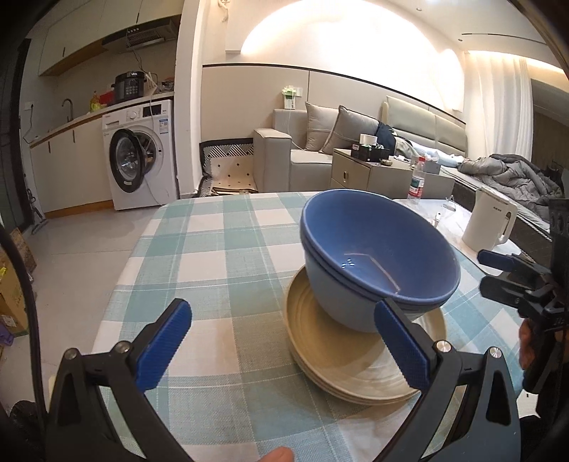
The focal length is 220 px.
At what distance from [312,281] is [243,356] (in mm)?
112

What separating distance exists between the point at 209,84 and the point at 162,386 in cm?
219.4

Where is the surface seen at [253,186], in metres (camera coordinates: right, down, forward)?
(-0.273, -0.454, 1.959)

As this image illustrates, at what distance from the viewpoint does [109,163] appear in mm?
1216

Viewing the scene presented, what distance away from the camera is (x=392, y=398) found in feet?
0.415

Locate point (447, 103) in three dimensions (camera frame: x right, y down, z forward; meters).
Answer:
(2.443, -1.966, 2.086)

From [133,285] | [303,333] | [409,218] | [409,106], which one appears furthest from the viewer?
[409,106]

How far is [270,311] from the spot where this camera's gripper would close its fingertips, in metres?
0.141

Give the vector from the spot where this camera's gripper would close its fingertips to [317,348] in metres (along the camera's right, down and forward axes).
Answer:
(0.035, 0.077, 0.065)

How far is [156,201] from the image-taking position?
4.937ft

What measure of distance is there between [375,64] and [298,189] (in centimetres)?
187.5

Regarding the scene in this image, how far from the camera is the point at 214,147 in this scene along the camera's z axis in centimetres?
191.0

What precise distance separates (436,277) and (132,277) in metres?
0.409

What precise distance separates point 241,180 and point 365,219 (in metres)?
1.974

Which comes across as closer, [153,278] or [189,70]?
[153,278]

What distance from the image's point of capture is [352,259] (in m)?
0.250

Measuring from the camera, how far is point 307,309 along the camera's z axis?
0.754 feet

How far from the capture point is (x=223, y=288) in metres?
0.286

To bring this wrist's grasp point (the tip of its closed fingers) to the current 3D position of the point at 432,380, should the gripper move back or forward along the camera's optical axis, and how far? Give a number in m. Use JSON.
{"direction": "back", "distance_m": 0.083}

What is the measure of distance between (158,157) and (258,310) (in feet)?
5.110

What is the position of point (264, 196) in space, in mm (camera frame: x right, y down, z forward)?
(-52, -107, 585)

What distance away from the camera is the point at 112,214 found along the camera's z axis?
1417 millimetres

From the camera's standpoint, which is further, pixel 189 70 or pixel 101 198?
pixel 101 198

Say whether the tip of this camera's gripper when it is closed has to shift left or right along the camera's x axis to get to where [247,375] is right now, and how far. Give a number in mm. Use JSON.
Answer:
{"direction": "left", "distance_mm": 35}

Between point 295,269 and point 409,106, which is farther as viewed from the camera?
point 409,106

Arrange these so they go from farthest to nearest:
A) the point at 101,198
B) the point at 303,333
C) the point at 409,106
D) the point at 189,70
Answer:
the point at 409,106 > the point at 101,198 > the point at 189,70 > the point at 303,333

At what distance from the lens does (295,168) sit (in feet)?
4.733
